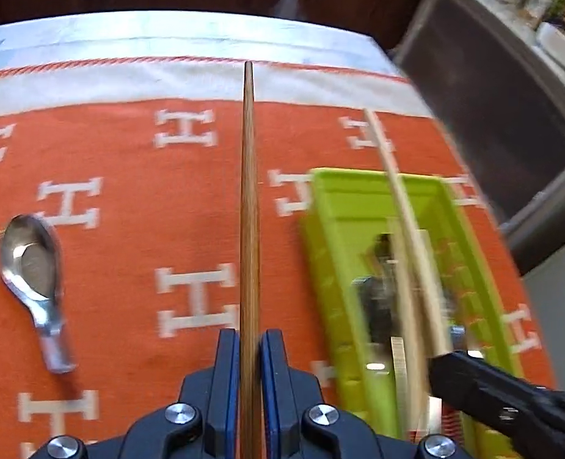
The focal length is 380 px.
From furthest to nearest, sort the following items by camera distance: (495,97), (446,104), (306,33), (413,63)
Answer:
(413,63)
(446,104)
(495,97)
(306,33)

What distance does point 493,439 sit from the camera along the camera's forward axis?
19.8 cm

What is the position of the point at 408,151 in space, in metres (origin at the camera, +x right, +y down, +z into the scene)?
(0.128, -0.078, 0.359)

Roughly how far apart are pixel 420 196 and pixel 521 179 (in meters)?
0.497

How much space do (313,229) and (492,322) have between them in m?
0.139

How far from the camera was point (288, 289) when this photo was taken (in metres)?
0.238

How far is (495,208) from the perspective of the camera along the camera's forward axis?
68.4 cm

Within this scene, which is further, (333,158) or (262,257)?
(333,158)

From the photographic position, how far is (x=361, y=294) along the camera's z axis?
0.216 metres

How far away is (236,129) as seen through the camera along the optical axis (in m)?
0.307

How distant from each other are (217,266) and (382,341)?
0.111m

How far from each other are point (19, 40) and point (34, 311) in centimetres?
35.0

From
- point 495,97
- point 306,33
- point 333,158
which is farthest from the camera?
point 495,97

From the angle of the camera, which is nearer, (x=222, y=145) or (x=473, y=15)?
(x=222, y=145)

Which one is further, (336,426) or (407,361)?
(407,361)

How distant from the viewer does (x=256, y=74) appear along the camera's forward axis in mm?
361

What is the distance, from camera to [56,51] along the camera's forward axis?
1.044 feet

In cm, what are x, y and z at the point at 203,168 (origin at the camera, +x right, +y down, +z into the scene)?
(-5.8, -4.6, 27.4)

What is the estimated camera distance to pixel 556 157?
21.14 inches

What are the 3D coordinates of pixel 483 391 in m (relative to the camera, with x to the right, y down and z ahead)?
(0.073, 0.055, 0.110)

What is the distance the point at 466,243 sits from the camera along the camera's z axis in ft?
0.819

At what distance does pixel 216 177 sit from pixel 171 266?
80 millimetres

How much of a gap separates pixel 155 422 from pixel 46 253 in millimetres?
171
